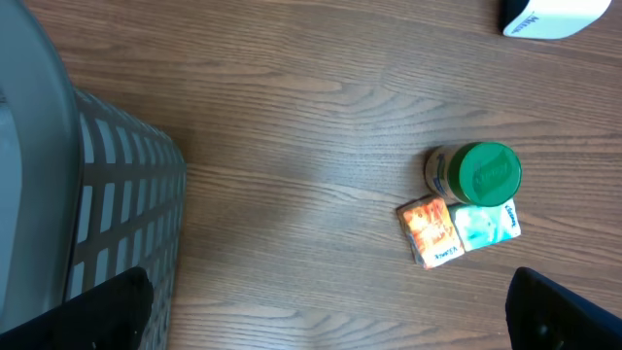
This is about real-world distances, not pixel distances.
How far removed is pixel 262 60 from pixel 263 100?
4.7cm

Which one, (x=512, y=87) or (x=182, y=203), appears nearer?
(x=182, y=203)

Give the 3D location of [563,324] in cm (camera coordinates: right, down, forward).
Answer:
(5.8, 3.4, 7.2)

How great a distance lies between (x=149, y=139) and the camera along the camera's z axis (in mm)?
240

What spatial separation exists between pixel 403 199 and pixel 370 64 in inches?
6.70

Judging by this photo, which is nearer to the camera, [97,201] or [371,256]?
[97,201]

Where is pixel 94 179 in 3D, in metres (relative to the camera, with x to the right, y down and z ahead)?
(-0.103, 0.002, 0.149)

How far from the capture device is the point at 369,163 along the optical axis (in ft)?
1.27

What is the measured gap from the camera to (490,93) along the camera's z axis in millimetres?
392

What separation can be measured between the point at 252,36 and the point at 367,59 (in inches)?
5.54

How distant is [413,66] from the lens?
1.261 feet

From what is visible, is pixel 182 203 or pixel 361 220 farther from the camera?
pixel 361 220

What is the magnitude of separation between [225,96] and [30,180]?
0.29m

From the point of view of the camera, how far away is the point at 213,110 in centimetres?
37.4

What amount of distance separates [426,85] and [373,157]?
109 millimetres

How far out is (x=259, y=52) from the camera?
373 mm

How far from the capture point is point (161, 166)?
0.841 feet

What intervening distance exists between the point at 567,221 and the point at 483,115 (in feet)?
0.59

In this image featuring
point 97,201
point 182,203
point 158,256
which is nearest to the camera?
point 97,201

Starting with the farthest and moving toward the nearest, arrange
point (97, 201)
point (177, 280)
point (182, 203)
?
point (177, 280) > point (182, 203) > point (97, 201)

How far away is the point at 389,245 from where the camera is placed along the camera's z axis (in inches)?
15.55

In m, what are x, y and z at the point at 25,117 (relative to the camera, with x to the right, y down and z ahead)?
(-0.091, -0.019, 0.099)

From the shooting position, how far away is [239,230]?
38.3 centimetres
